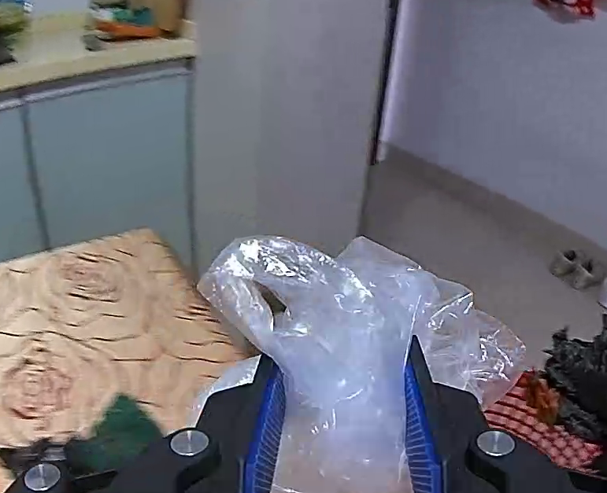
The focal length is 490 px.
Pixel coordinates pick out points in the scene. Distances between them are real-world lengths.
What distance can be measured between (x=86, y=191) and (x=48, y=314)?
68.1 centimetres

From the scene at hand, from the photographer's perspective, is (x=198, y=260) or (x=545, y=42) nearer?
(x=198, y=260)

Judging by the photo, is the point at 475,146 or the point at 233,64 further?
the point at 475,146

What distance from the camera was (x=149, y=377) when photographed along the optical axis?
34.4cm

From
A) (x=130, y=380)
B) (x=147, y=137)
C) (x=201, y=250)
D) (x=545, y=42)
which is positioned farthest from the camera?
(x=545, y=42)

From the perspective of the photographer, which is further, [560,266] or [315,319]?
[560,266]

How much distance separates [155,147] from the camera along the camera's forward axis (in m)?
1.06

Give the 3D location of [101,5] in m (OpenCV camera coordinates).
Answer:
(-0.613, -0.707, 1.228)

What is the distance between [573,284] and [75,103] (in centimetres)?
174.4

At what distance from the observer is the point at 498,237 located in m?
1.92

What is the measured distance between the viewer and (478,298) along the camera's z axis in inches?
61.88

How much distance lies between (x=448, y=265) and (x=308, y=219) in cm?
81.6

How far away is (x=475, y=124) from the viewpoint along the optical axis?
2075 millimetres

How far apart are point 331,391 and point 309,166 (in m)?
0.94

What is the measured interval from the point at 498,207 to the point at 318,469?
2.18 m

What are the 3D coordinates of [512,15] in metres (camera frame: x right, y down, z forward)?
(0.861, -0.970, 1.731)

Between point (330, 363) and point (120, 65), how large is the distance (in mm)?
971

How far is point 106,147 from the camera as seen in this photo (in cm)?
97.9

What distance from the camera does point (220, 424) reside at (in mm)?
87

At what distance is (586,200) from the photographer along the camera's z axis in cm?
174.9

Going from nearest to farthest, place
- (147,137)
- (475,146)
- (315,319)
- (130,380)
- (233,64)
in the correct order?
(315,319), (130,380), (233,64), (147,137), (475,146)

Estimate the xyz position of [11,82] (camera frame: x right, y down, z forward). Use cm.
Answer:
(-56.8, -31.0, 77.5)

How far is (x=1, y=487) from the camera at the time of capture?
243mm
